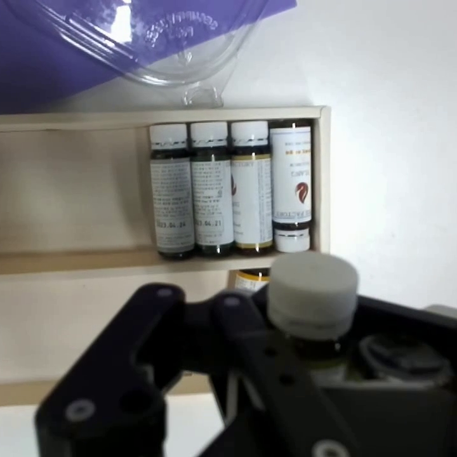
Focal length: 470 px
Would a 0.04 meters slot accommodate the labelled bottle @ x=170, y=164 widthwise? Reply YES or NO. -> YES.
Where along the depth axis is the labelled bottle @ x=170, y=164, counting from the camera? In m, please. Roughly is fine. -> About 0.27 meters.
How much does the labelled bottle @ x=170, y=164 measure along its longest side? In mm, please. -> About 80 millimeters.
